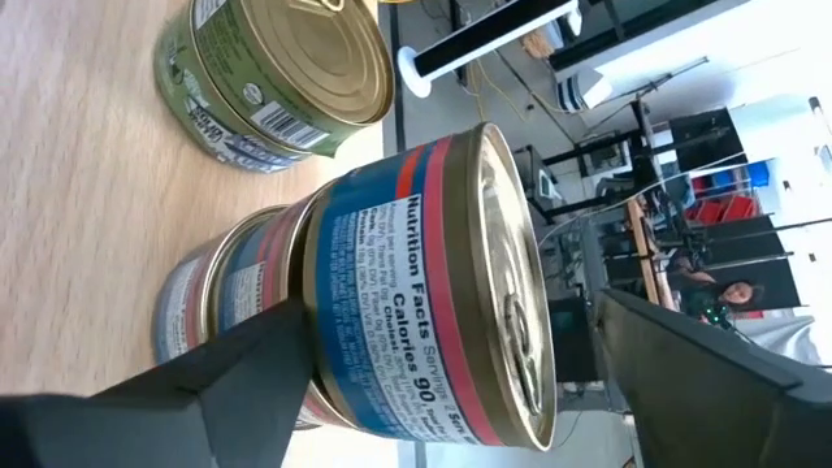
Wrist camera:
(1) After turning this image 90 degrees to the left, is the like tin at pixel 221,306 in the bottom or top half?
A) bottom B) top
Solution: A
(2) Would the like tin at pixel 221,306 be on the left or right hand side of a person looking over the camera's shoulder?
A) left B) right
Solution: A
